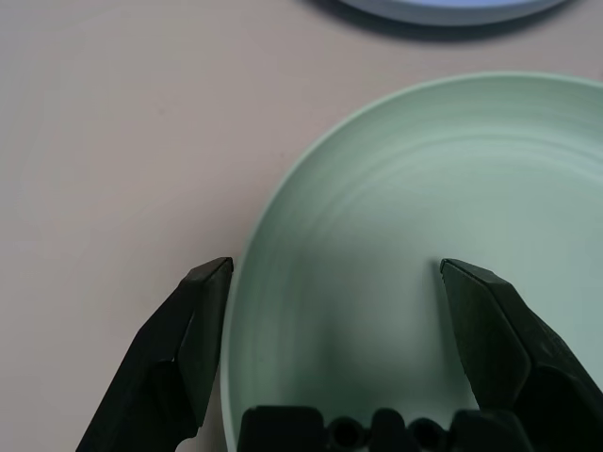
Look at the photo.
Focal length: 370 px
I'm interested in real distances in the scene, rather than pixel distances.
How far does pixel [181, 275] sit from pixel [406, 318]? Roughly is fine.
88 millimeters.
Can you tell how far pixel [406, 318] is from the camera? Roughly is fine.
136 millimeters.
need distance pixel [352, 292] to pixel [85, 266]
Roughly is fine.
108 millimeters.
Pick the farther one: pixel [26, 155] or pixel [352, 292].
Pixel [26, 155].
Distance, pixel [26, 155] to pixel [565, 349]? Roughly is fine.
212 millimeters.
